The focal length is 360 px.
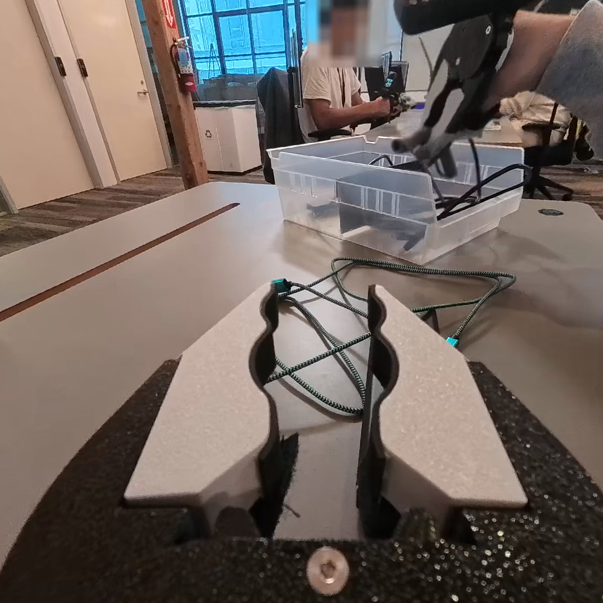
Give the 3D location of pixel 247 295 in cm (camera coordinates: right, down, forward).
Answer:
(-5.4, -0.5, 37.4)

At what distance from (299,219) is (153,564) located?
1.745 ft

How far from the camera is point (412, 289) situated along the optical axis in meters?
0.363

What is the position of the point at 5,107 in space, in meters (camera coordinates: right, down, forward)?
(-2.579, -1.685, 3.432)

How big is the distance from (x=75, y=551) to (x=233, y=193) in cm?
75.8

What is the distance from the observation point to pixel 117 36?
14.131 ft

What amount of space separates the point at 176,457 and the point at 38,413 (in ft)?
0.775

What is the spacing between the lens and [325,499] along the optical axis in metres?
0.176

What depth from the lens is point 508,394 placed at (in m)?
0.080

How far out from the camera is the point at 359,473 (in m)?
0.185

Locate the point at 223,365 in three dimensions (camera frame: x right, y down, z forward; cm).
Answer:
(-2.0, 1.7, 9.2)

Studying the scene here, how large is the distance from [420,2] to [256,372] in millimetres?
351

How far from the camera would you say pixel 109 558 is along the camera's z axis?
5.4 cm

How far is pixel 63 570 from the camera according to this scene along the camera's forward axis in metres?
0.053

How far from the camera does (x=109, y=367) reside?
0.283 meters

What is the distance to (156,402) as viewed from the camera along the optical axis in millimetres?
82
